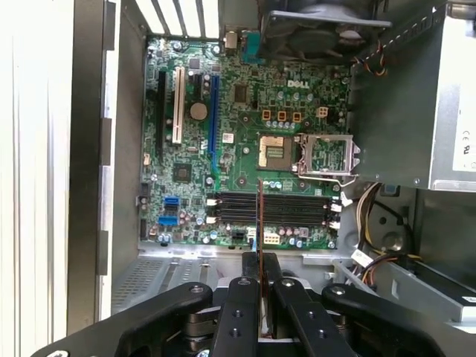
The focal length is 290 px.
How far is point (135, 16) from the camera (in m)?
0.293
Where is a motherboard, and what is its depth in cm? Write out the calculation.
Location: (233, 119)
Edges: (240, 248), (247, 33)
Size in the image = √((247 - 240)² + (248 - 33)²) = 215 px
Physical size ≈ 24.9 cm
Distance from the camera = focal length · physical size / size in the image = 290 · 24.9 / 215 = 33.6 cm
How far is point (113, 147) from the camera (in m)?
0.199
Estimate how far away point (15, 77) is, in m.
0.348
